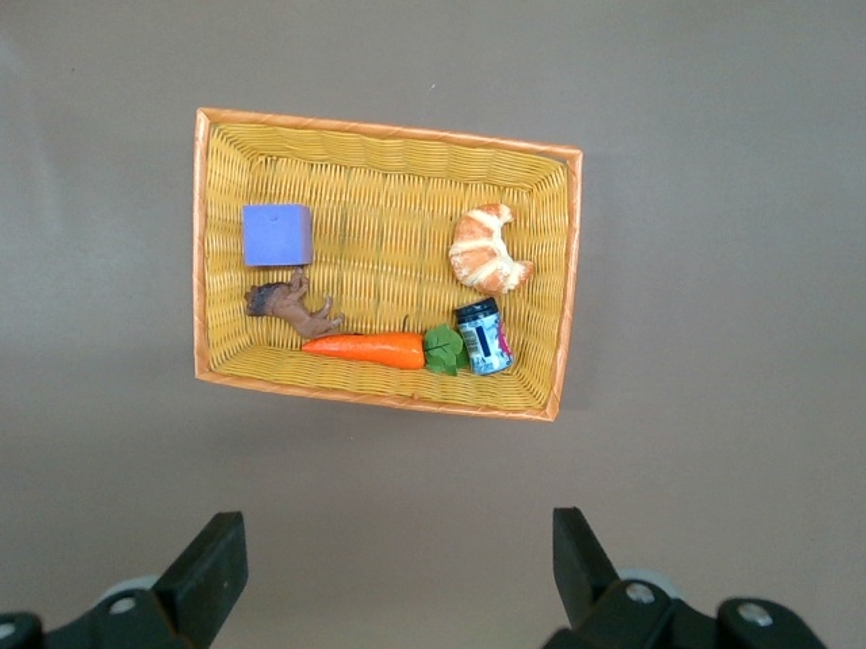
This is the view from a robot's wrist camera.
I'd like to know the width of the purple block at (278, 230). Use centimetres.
~6.7 cm
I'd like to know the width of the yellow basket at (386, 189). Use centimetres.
~39.8 cm
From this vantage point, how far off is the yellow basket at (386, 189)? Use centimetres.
~59.1 cm
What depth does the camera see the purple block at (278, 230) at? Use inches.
~21.3 in
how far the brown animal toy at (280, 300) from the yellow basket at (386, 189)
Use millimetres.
~172 mm
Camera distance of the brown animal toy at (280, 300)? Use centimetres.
~58.7 cm
